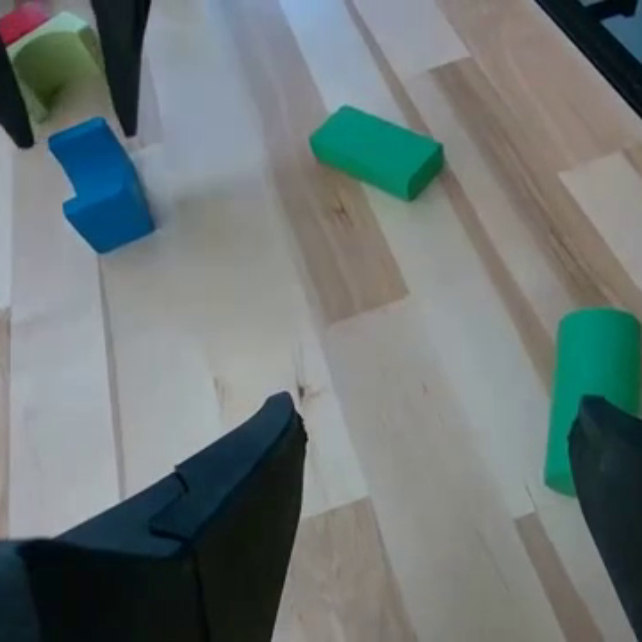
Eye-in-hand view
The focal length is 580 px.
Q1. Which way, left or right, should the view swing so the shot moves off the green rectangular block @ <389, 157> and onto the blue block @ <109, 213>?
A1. left

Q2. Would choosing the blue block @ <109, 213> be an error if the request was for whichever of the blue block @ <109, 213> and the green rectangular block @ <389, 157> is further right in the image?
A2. yes

